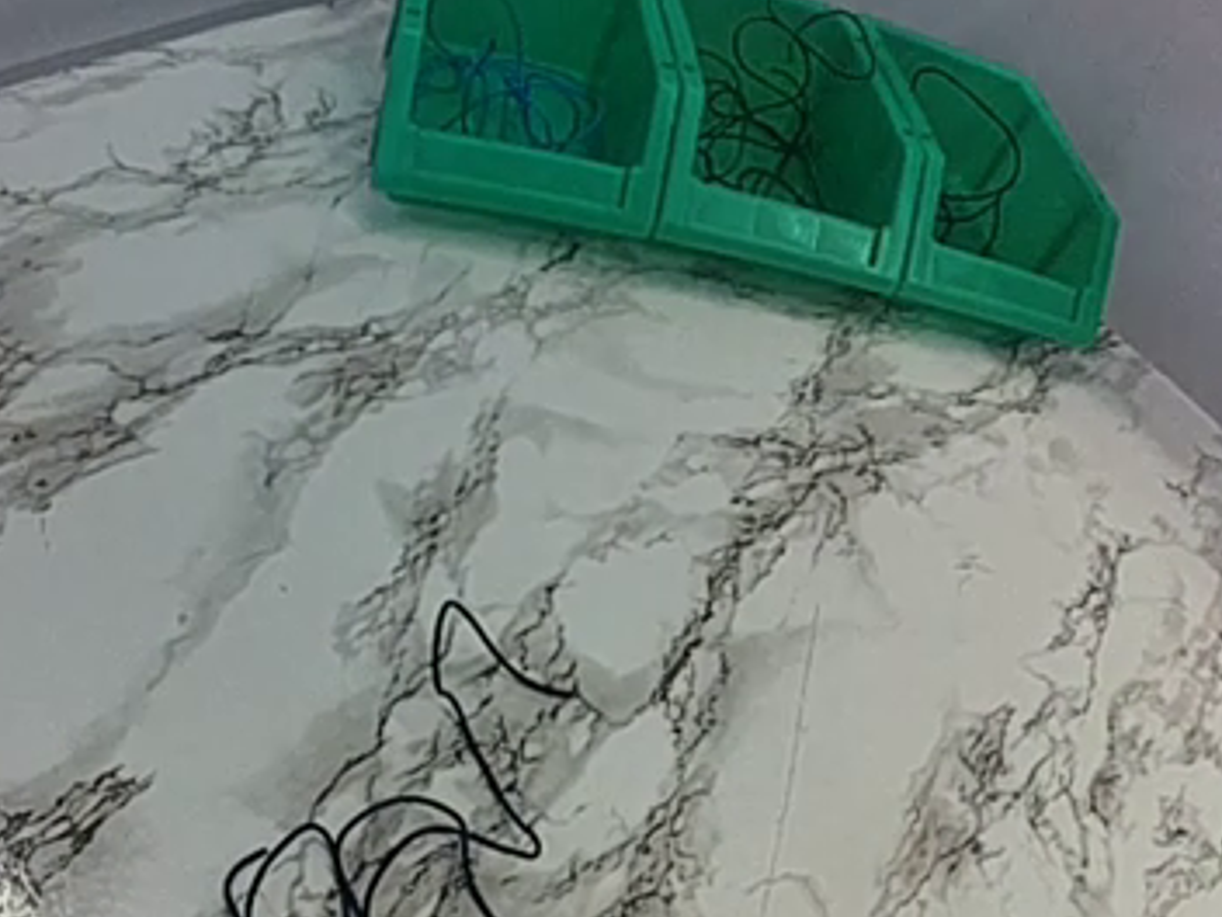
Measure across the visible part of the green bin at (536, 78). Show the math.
Real size ≈ 12.7 cm
Opposite edges: (389, 45), (685, 105)
Size in the image = √((685 − 389)² + (105 − 45)²) = 302 px
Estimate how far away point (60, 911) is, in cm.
27.6
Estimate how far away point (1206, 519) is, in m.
0.53
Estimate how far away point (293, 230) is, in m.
0.47
